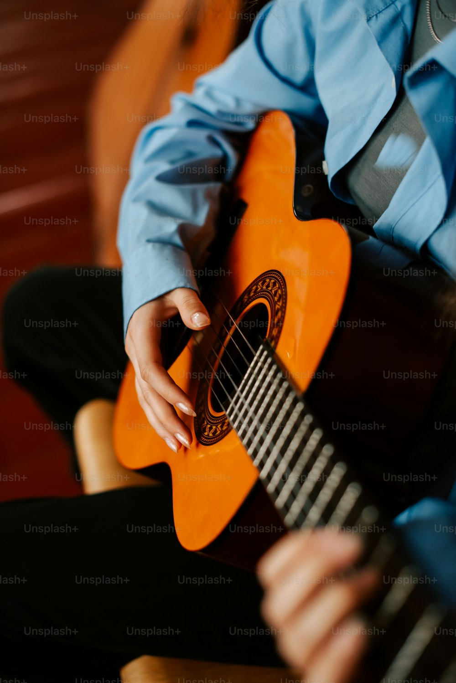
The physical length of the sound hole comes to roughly 9.4 cm.
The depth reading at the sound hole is 56.6 cm.
